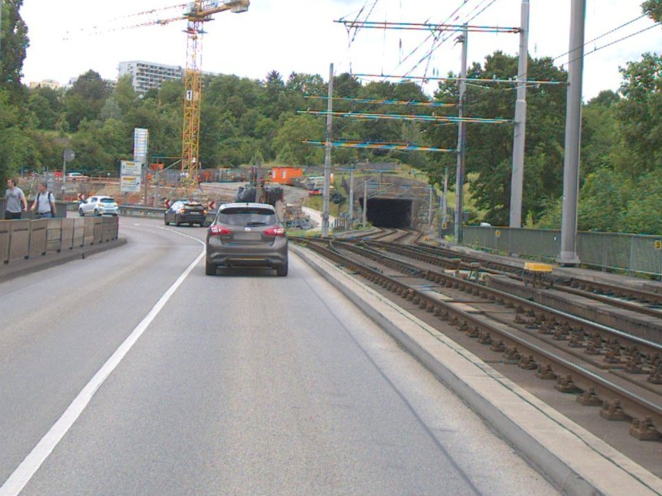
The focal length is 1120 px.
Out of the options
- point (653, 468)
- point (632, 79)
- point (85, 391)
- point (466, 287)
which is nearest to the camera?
point (653, 468)

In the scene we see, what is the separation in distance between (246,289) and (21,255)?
5.65 meters

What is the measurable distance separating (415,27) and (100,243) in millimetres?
15261

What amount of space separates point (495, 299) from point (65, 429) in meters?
13.0

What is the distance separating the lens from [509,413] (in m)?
7.89

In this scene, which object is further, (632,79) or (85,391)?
(632,79)

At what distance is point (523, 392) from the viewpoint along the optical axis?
8.58 metres

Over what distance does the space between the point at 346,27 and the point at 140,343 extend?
32.3m

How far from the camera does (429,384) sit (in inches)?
384

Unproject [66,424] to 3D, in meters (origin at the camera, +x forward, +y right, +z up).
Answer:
(7.53, -1.78, -1.13)

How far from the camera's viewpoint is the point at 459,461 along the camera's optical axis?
6.79m

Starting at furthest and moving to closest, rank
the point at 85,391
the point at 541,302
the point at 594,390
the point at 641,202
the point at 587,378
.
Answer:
1. the point at 641,202
2. the point at 541,302
3. the point at 587,378
4. the point at 594,390
5. the point at 85,391

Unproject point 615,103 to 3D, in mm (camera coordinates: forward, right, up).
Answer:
(60485, 15134, 7372)

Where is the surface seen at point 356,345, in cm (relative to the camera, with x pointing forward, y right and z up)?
(1227, 27, -100)

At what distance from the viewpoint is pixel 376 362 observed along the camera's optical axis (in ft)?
35.7

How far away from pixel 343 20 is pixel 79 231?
16098 mm

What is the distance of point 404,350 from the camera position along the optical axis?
1200 cm

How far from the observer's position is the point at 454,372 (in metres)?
9.85

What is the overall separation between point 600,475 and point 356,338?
7.02 metres

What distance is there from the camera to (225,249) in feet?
75.3

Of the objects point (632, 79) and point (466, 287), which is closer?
point (466, 287)

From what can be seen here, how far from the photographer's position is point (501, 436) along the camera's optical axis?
763cm

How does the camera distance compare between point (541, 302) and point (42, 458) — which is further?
point (541, 302)
